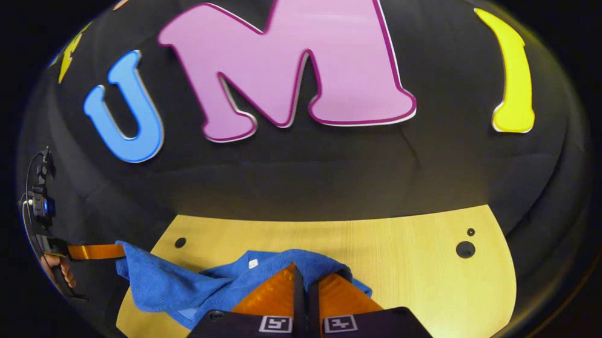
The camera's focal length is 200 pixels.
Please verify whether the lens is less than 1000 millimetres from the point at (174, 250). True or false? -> true
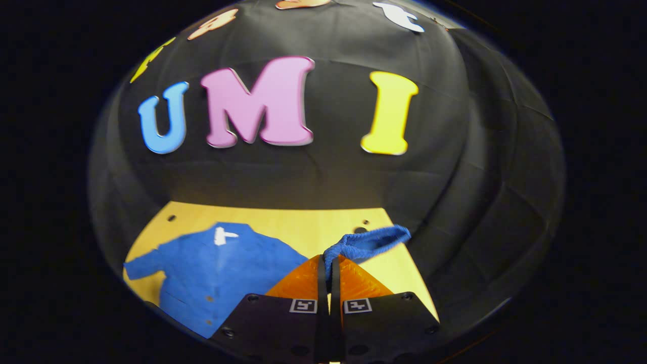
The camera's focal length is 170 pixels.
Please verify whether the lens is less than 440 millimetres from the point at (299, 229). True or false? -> false
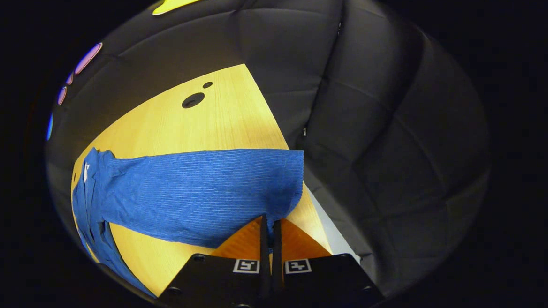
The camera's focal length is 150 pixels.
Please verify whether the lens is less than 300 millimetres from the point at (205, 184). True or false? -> true
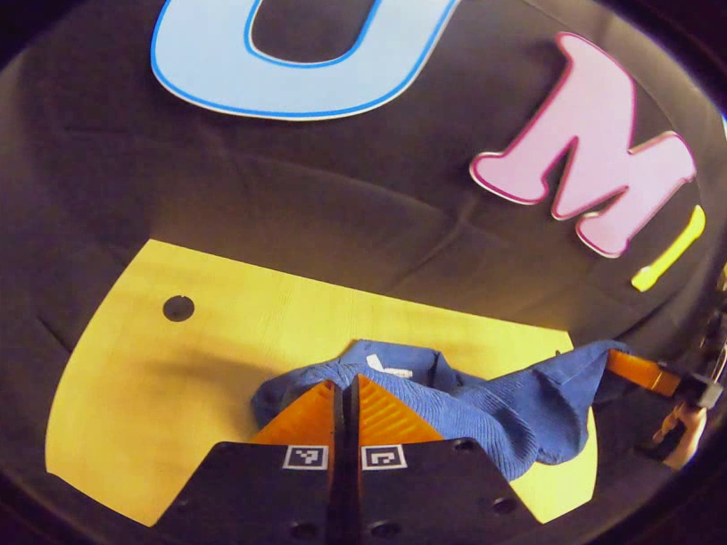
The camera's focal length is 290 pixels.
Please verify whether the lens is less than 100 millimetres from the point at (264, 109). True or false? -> false
